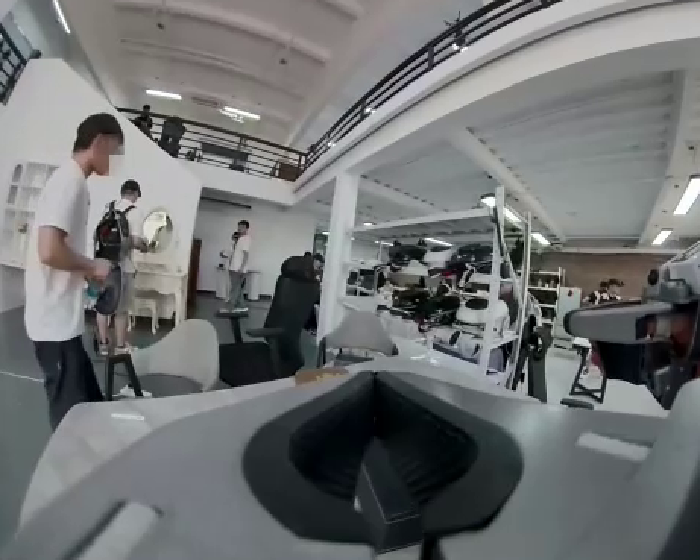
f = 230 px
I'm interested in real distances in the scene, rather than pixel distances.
Length of the straight line joining the point at (207,340) and the point at (302,314)? Reply in plain English.
=> The direct distance between the point at (207,340) and the point at (302,314) works out to 2.3 feet.
Can you measure the point at (225,100) to the point at (409,202)? Reply in plain English.
=> The estimated distance from the point at (409,202) to the point at (225,100) is 21.9 feet.
Find the distance between the point at (342,120) and the camera. Reply in plain English.
=> The range from the camera to the point at (342,120) is 11.7 feet.
